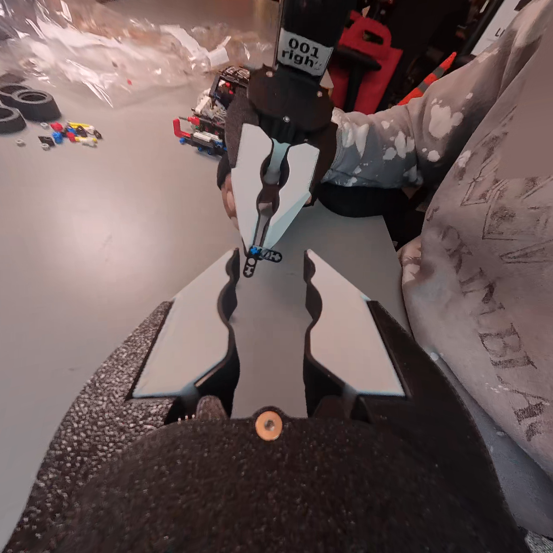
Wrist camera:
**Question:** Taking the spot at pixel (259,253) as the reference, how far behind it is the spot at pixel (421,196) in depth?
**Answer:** 10.9 in

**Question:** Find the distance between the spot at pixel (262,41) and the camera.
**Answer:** 19.0 in

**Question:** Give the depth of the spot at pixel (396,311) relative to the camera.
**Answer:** 10.3 in

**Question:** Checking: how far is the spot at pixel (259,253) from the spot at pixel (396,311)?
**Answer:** 7.4 in

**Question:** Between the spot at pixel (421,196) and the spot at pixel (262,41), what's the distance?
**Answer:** 18.0 in

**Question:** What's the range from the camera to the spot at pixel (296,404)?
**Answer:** 7.4 in

